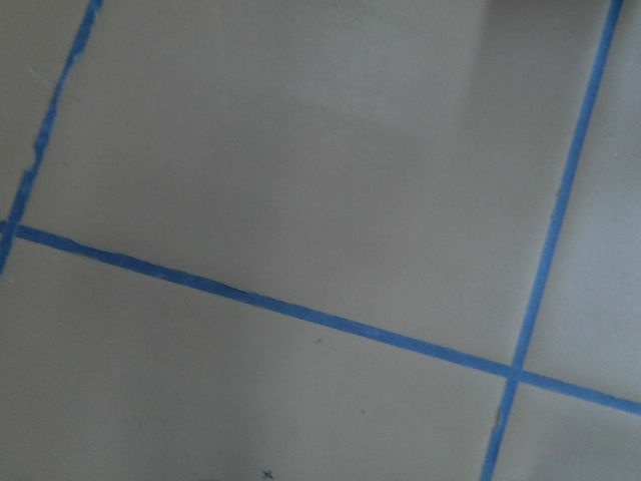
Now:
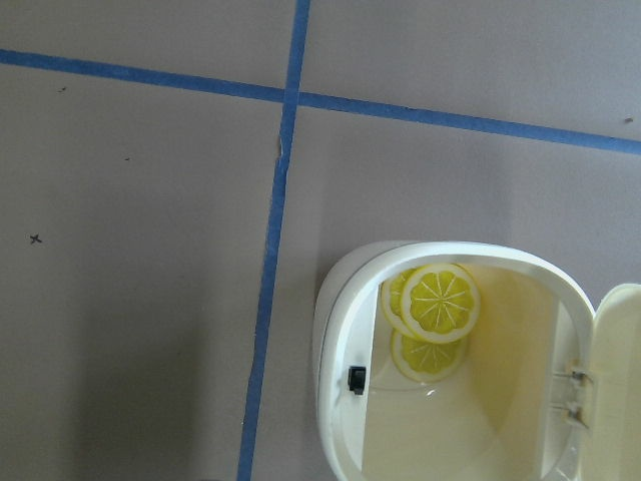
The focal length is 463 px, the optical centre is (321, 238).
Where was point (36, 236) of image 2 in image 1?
[269, 473]
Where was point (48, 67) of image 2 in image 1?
[309, 319]
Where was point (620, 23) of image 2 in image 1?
out of view
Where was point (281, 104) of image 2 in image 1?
[505, 379]
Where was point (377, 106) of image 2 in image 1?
[586, 391]
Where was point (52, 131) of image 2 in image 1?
[301, 377]
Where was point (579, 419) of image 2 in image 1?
out of view
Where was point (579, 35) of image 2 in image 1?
out of view
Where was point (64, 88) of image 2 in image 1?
[319, 340]
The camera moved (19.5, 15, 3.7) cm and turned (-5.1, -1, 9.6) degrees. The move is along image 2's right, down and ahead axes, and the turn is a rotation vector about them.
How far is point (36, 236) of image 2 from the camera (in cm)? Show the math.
Same point in image 1: (269, 473)
Lens distortion: small
Without the rotation = (269, 473) rotated by (5.1, 1, -9.6) degrees = (314, 428)
Shift in x = 314 - 36 = 278 px
Pixels from centre = 314 - 321 = -7 px
Depth = (focal length * move right - pixels from centre * move ahead) / shift = (463 * 19.5 - (-7) * 3.7) / 278 = (9028.5 - (-25.9)) / 278 = 9054.4 / 278 = 32.6 cm
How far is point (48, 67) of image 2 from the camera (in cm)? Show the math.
Same point in image 1: (309, 319)
Lens distortion: small
Without the rotation = (309, 319) rotated by (5.1, 1, -9.6) degrees = (327, 277)
Shift in x = 327 - 48 = 279 px
Pixels from centre = 327 - 321 = 6 px
Depth = (focal length * move right - pixels from centre * move ahead) / shift = (463 * 19.5 - 6 * 3.7) / 279 = (9028.5 - 22.2) / 279 = 9006.3 / 279 = 32.3 cm
